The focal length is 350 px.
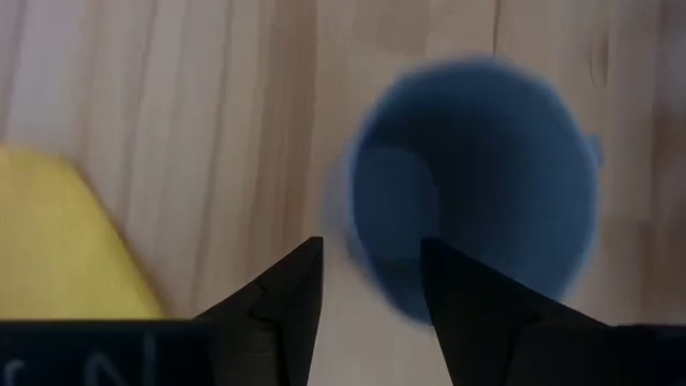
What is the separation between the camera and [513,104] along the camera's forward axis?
12.8cm

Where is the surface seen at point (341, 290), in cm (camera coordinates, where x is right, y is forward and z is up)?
(-0.2, 19.3, -5.2)

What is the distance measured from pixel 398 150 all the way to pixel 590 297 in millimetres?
167

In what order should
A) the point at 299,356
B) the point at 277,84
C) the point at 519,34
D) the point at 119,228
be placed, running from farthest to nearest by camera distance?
1. the point at 519,34
2. the point at 277,84
3. the point at 119,228
4. the point at 299,356

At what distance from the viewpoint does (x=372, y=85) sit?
203 mm

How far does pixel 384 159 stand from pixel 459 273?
0.13m

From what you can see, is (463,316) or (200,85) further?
(200,85)

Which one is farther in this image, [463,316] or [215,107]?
[215,107]

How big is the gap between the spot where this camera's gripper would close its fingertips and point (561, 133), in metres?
0.08

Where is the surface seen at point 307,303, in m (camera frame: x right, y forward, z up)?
(-0.009, 0.080, -0.025)

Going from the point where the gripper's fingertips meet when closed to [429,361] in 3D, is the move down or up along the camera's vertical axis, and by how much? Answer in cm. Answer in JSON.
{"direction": "down", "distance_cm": 7.8}

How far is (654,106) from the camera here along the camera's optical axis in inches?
9.96

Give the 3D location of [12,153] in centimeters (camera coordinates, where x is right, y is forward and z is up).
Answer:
(-15.2, 15.6, 2.0)

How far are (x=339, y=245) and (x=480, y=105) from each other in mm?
102

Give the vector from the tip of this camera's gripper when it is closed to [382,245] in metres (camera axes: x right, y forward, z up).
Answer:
(0.010, 0.086, -0.008)

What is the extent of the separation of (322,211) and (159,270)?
87 mm

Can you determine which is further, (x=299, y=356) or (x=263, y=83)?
(x=263, y=83)

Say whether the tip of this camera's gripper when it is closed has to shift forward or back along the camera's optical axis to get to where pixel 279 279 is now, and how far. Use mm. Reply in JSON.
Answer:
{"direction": "back", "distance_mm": 34}

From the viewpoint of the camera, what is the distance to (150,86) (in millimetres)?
175

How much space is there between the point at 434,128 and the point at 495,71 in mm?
54

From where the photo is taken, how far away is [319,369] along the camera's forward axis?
0.616 ft

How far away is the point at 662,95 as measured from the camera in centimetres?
25.5

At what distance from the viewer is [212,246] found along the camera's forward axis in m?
0.18

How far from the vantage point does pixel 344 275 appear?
193 millimetres

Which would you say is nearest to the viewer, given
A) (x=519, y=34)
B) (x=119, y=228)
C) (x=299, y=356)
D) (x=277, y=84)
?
(x=299, y=356)

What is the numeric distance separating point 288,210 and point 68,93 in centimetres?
12.1

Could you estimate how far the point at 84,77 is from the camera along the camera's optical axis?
168mm
